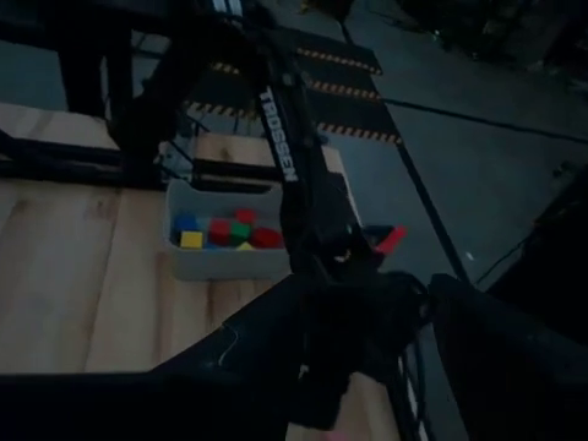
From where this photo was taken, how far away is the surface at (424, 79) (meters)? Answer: about 3.42 m
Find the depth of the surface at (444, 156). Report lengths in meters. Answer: about 2.64 m
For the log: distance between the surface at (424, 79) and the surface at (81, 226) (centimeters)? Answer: about 340 cm
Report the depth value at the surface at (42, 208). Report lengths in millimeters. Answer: about 636 mm
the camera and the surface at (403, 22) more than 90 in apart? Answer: yes
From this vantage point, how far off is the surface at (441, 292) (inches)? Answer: about 4 in
